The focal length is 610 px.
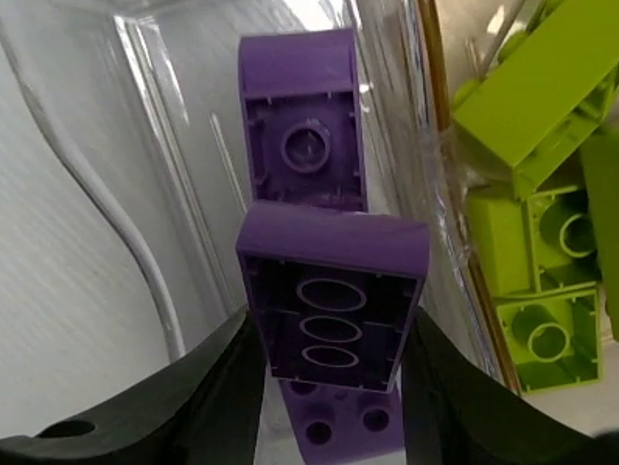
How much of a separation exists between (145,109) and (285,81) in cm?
5.0

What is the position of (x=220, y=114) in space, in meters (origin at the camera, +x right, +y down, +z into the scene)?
(-0.027, -0.036, 0.191)

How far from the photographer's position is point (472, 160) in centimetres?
14.9

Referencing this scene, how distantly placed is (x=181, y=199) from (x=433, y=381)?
0.124 m

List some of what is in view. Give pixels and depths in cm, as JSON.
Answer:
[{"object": "purple plastic brick", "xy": [328, 311], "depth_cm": 11.8}]

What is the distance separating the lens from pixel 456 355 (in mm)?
107

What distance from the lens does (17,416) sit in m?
0.216

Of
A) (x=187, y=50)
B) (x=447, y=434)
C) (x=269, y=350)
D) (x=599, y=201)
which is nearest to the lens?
(x=447, y=434)

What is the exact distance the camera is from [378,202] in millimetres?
195

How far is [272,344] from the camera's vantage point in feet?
0.443

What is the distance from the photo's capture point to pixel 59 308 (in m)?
0.206

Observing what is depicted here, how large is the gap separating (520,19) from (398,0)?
6.7 cm

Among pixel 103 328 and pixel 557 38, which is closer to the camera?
pixel 557 38

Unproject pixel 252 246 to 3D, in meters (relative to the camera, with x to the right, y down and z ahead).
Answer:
(-0.009, 0.002, 0.101)

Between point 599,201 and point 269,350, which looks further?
point 599,201

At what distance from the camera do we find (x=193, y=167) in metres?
0.195

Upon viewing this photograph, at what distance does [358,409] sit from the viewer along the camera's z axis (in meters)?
0.162

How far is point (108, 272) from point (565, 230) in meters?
0.145
